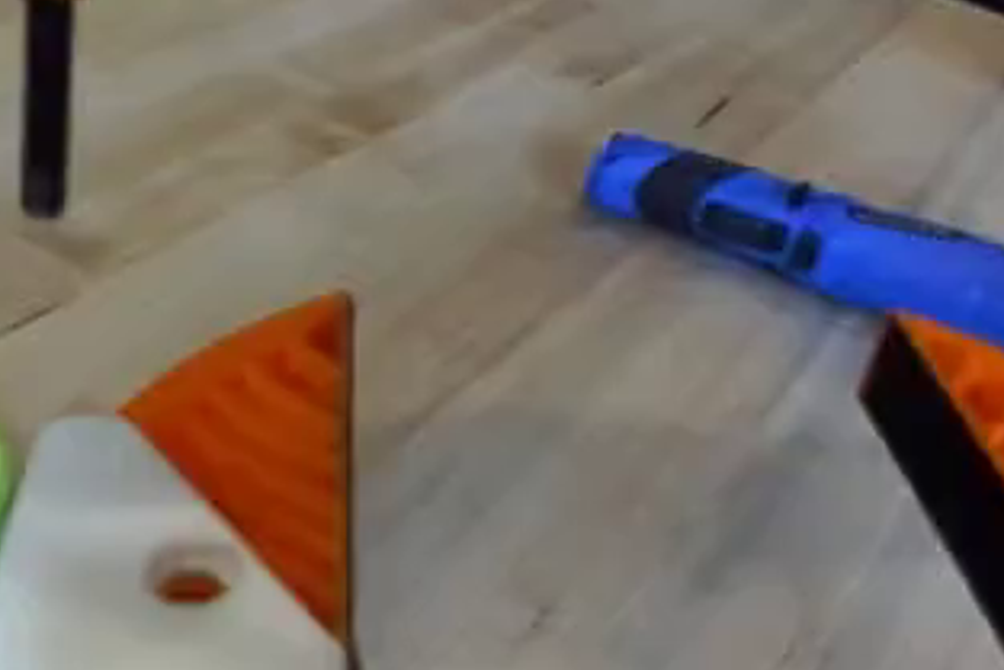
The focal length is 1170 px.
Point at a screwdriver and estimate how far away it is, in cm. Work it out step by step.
Location: (877, 261)
Edge pixels: (844, 303), (873, 208)
Span in pixels = √((873 − 844)² + (303 − 208)²) = 99 px
Real span ≈ 4.3 cm
Distance from the camera = focal length × real span / span in pixels = 1170 × 4.3 / 99 = 50.8 cm
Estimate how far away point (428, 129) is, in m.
0.604
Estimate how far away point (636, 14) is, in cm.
76.5
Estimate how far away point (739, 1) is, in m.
0.813
